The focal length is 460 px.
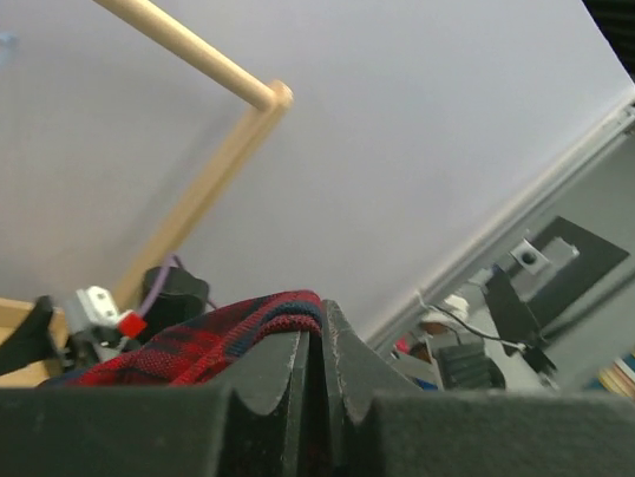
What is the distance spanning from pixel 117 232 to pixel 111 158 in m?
0.123

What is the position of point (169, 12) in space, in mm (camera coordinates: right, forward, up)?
(-188, 590, 286)

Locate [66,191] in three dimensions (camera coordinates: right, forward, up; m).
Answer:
(-0.379, 0.698, 0.070)

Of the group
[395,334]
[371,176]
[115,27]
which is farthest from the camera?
[395,334]

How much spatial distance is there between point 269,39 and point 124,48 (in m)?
0.193

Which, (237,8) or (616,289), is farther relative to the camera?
(616,289)

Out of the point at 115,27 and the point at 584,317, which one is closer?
the point at 115,27

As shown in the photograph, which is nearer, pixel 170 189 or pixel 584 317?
pixel 170 189

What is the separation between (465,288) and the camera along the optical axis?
883 mm

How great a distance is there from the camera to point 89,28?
600mm

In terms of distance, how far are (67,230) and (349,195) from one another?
452mm

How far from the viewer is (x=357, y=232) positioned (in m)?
0.796

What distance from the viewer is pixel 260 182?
0.724 meters

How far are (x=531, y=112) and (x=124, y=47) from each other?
609 mm

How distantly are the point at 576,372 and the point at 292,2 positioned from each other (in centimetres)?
253.9

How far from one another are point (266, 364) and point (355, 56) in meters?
0.633

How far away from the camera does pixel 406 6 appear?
2.068 ft

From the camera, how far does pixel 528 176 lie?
2.588 ft

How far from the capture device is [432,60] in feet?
2.202

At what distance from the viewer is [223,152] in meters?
0.595

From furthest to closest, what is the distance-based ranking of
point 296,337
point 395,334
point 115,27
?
point 395,334
point 115,27
point 296,337

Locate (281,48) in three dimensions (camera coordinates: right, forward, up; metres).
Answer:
(-0.049, 0.635, 0.258)

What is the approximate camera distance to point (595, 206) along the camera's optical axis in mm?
2906
